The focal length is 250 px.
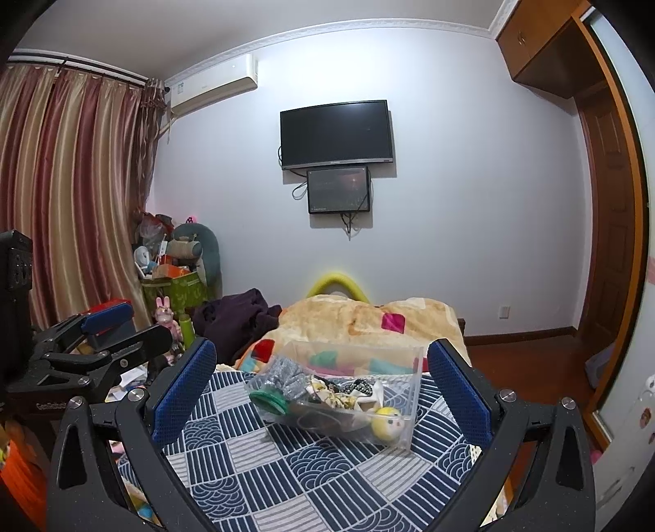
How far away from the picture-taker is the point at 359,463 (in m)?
0.262

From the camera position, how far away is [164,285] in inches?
59.31

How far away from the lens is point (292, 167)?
5.120ft

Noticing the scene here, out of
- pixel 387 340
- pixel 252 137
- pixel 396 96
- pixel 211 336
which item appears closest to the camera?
pixel 387 340

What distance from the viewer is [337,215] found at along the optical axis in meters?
1.632

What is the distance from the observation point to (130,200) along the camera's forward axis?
166.9 cm

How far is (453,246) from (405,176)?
0.549m

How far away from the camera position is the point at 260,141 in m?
1.631

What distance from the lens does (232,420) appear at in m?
0.363

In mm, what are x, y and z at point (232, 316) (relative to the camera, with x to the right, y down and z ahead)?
(-322, 163, 884)

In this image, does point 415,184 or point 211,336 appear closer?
point 211,336

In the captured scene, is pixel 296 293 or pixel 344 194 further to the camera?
pixel 296 293

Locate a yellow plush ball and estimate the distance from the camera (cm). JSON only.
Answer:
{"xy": [387, 424], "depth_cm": 26.4}

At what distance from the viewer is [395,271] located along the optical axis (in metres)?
1.628

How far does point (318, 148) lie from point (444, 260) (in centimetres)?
109.7

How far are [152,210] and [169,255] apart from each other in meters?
0.663

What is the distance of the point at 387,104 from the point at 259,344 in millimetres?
1548

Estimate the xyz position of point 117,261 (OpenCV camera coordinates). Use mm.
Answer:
(-1499, -78, 1431)
